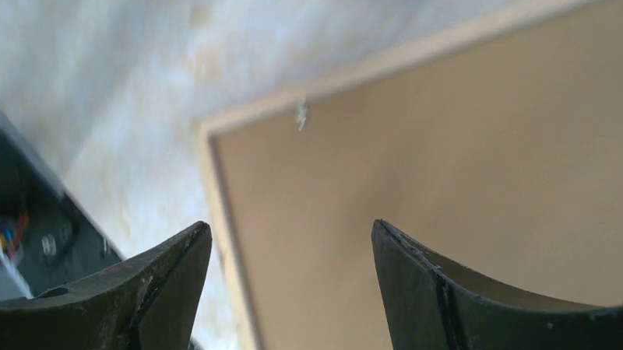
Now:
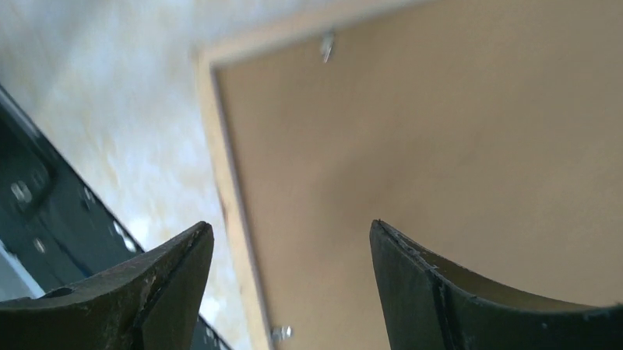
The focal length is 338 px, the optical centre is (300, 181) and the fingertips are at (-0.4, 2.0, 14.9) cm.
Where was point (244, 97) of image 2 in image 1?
[236, 159]
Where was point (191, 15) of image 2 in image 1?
[192, 93]
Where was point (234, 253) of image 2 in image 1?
[230, 295]
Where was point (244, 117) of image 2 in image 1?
[236, 175]
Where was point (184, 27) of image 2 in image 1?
[187, 102]
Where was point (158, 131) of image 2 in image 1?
[165, 188]
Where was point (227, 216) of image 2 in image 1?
[224, 261]
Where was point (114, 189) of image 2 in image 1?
[128, 240]
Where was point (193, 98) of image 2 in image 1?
[194, 161]
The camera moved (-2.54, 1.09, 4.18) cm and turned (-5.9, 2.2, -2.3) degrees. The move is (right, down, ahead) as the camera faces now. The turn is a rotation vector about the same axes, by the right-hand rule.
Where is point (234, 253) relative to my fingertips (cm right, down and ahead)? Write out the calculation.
Match in image 1: (230, 295)
Lens distortion: small
Corrected for the turn = (230, 295) rotated by (5.9, -2.2, 2.3) degrees = (215, 255)
Parallax in x = 215 - 234 = -19 px
Pixels from centre = 215 - 300 = -85 px
Depth = (focal length * move right - pixels from centre * move ahead) / parallax = (338 * (-2.54) - (-85) * 4.18) / (-19) = (-858.52 - (-355.3)) / (-19) = -503.22 / (-19) = 26.5 cm
Right of the camera = (x - centre x) * depth / focal length = (234 - 300) * 26.5 / 338 = -5.2 cm
Down from the camera = (y - centre y) * depth / focal length = (253 - 181) * 26.5 / 338 = 5.6 cm
From the fingertips = (right, down, depth) - fingertips = (-5.2, 5.6, 26.5) - (-0.4, 2.0, 14.9) = (-4.8, 3.6, 11.6) cm
Between the fingers? no
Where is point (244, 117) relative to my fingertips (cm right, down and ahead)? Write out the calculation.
Match in image 1: (236, 175)
Lens distortion: small
Corrected for the turn = (236, 175) rotated by (5.9, -2.2, 2.3) degrees = (223, 137)
Parallax in x = 223 - 244 = -21 px
Pixels from centre = 223 - 300 = -77 px
Depth = (focal length * move right - pixels from centre * move ahead) / parallax = (338 * (-2.54) - (-77) * 4.18) / (-21) = (-858.52 - (-321.86)) / (-21) = -536.66 / (-21) = 25.6 cm
Right of the camera = (x - centre x) * depth / focal length = (244 - 300) * 25.6 / 338 = -4.2 cm
Down from the camera = (y - centre y) * depth / focal length = (117 - 181) * 25.6 / 338 = -4.8 cm
From the fingertips = (right, down, depth) - fingertips = (-4.2, -4.8, 25.6) - (-0.4, 2.0, 14.9) = (-3.8, -6.8, 10.7) cm
Between the fingers? no
